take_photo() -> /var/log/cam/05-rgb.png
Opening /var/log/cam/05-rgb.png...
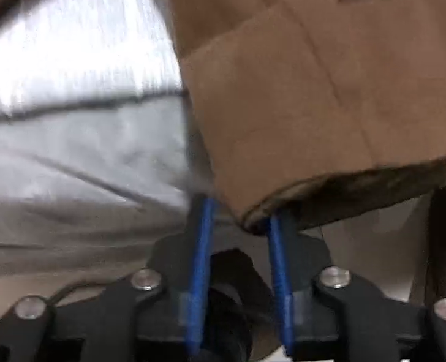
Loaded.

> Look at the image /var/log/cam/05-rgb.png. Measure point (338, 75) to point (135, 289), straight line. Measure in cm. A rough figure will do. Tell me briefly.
The distance of point (338, 75) from point (135, 289) is about 11 cm.
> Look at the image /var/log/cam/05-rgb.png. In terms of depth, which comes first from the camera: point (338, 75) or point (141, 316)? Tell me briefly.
Of point (141, 316) and point (338, 75), the one nearer the lens is point (141, 316).
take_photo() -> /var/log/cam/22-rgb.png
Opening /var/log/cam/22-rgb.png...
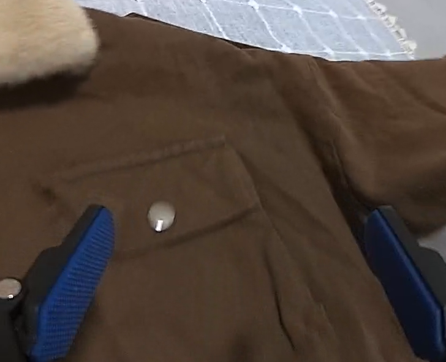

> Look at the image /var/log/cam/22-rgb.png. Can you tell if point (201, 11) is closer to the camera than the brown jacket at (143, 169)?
no
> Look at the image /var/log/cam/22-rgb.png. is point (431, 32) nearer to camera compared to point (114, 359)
no
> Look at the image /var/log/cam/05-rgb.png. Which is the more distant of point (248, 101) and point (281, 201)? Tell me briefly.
Given point (248, 101) and point (281, 201), the farther one from the lens is point (248, 101).
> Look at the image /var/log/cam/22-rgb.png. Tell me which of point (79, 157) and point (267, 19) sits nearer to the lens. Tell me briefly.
Between point (79, 157) and point (267, 19), the lens is nearest to point (79, 157).
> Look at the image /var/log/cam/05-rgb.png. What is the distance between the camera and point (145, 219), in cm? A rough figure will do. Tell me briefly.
The estimated depth of point (145, 219) from the camera is 21 cm.
